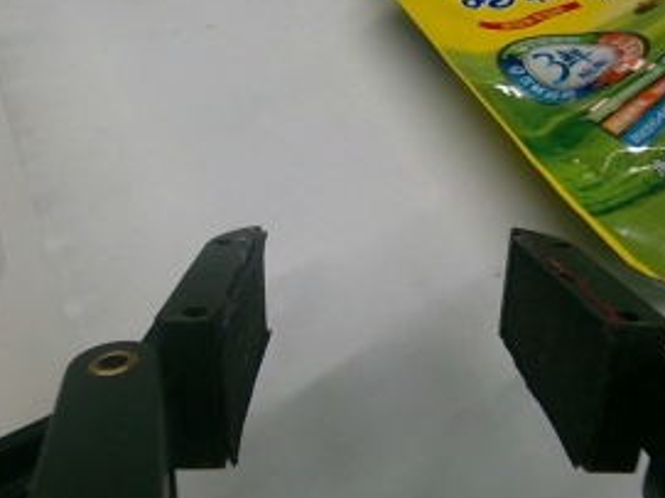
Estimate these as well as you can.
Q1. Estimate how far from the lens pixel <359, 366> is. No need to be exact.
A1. About 0.12 metres

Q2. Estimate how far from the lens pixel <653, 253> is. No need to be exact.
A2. About 0.11 metres

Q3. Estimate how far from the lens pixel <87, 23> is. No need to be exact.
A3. About 0.22 metres

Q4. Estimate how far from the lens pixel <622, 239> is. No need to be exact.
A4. About 0.11 metres

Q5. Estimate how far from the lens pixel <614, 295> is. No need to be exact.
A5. About 0.07 metres

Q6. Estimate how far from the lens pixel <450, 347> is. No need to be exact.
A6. About 0.12 metres

